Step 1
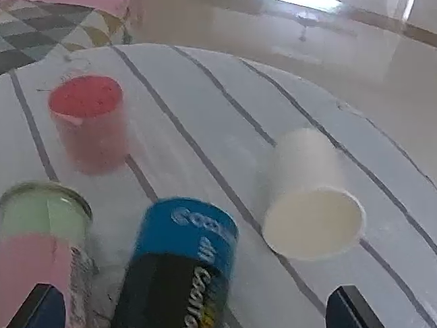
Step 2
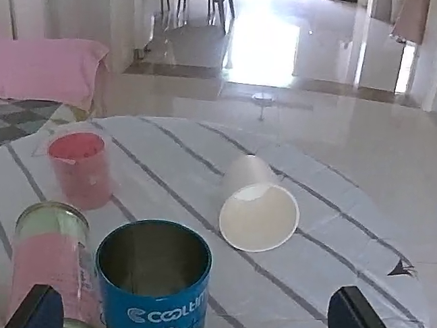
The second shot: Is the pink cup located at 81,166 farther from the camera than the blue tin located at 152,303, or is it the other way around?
pink cup
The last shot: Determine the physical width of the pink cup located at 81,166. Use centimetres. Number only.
5.4
